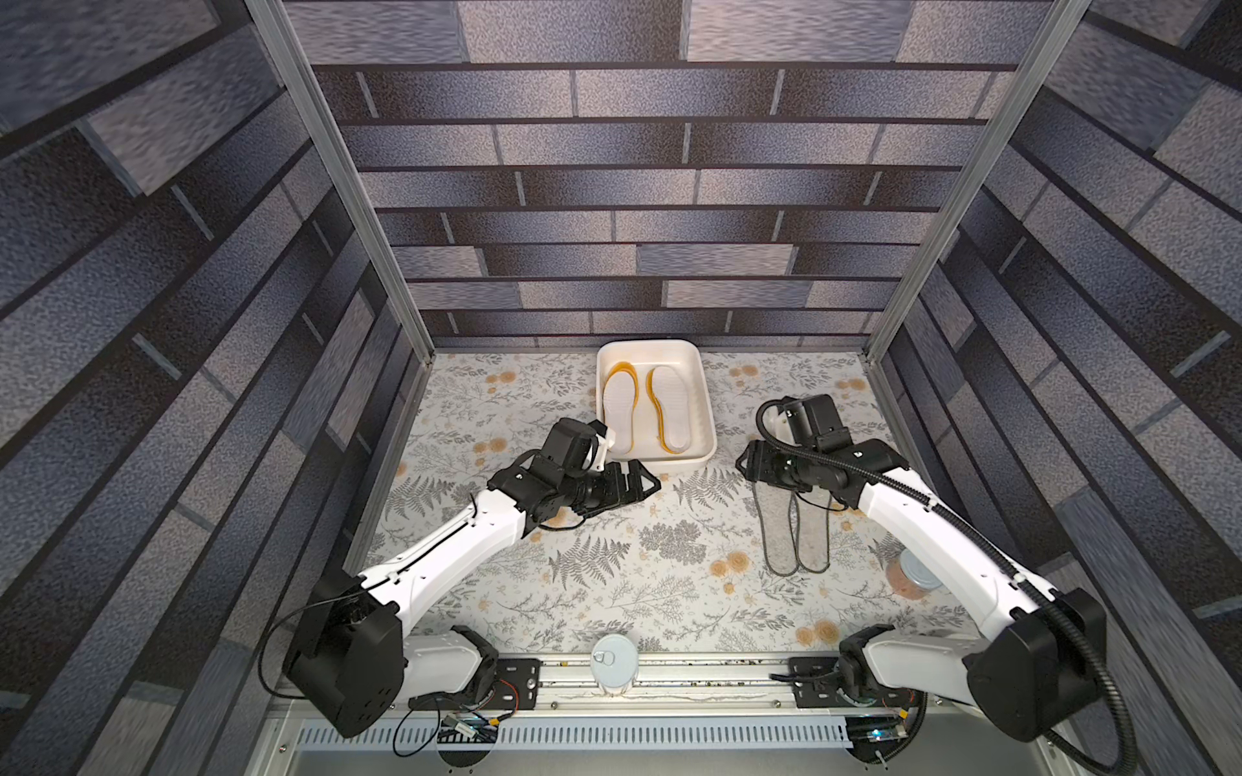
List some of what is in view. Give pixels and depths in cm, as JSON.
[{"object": "aluminium front rail", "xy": [713, 681], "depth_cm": 77.4}]
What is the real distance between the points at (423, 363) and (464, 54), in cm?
74.7
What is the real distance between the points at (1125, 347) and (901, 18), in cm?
59.2
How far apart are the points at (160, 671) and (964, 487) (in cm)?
130.1
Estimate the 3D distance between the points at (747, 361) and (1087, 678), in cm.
87.5
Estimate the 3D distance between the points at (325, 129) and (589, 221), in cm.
49.3
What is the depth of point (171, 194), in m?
0.562
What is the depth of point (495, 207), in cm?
97.1
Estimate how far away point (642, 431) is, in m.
1.069
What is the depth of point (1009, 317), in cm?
82.9
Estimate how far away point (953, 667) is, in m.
0.499
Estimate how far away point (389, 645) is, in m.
0.412
